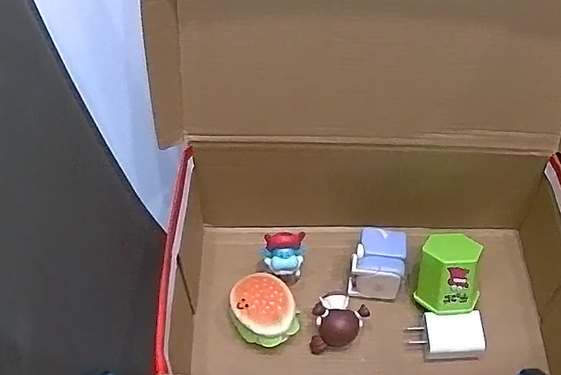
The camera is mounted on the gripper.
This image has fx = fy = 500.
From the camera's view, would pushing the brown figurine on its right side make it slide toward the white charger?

no

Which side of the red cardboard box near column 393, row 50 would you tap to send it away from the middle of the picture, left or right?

left

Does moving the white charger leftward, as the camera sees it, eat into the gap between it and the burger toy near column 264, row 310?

yes

